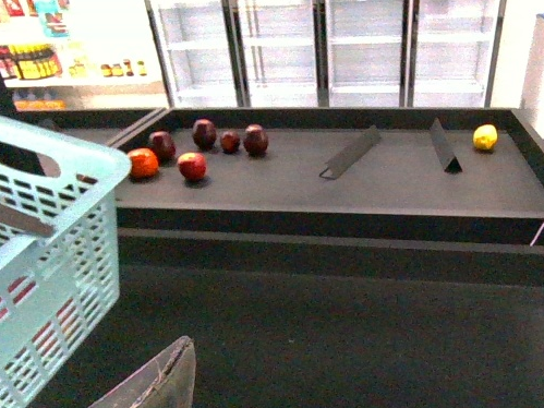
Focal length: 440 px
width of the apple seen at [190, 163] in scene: 7 centimetres
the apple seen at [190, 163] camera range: 115 centimetres
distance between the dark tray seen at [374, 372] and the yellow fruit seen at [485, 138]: 93 centimetres
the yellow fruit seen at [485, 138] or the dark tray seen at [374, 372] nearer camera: the dark tray
